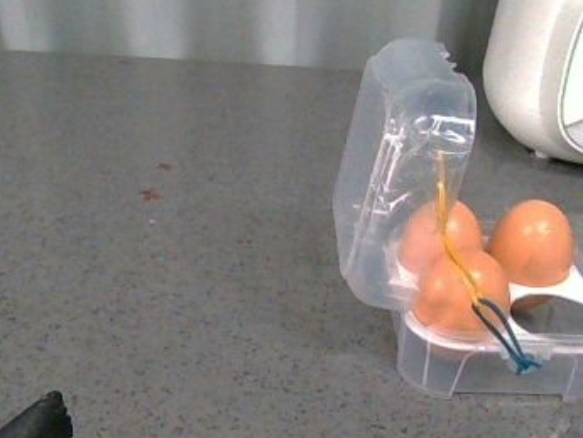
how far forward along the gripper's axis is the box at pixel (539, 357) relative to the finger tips Something like 6.1 inches.
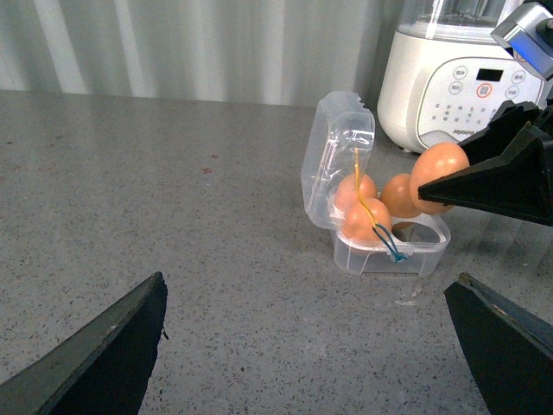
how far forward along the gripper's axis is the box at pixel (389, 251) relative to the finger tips Something like 6.1 inches.
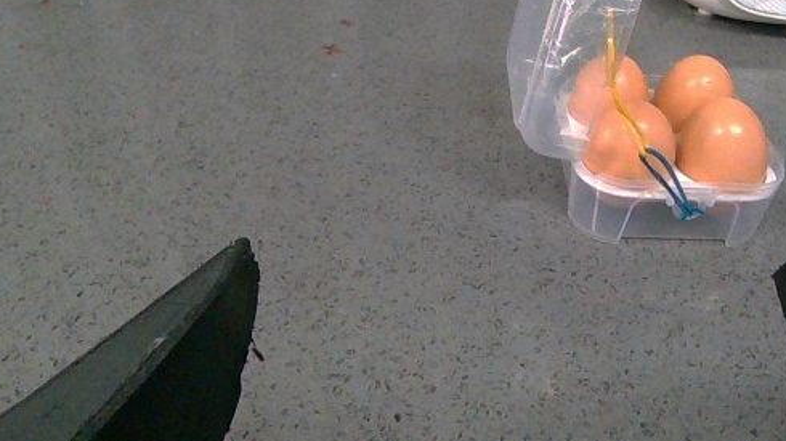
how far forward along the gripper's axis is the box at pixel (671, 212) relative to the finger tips Something like 6.3 inches.
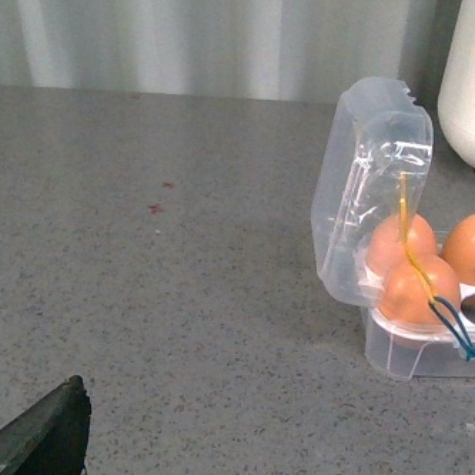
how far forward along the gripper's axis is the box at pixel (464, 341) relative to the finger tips Something like 6.0 inches.
